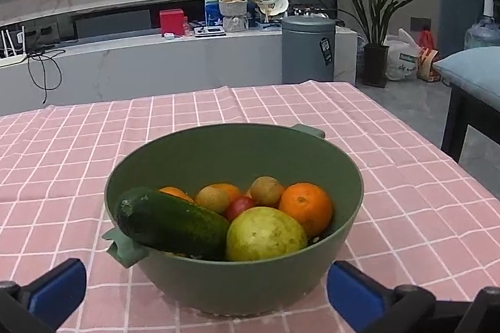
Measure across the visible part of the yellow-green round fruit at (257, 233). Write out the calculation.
Physical size ≈ 5.5 cm
Edges: (227, 237), (302, 228)
Size in the image = √((302 - 227)² + (237 - 228)²) = 76 px
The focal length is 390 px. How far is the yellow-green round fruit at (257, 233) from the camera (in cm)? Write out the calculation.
Distance from the camera = focal length × physical size / size in the image = 390 × 5.5 / 76 = 28.2 cm
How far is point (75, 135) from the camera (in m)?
0.582
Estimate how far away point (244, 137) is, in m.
0.372
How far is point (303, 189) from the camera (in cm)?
31.4
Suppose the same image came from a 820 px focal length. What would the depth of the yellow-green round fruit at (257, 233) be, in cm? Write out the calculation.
Distance from the camera = focal length × physical size / size in the image = 820 × 5.5 / 76 = 59.3 cm
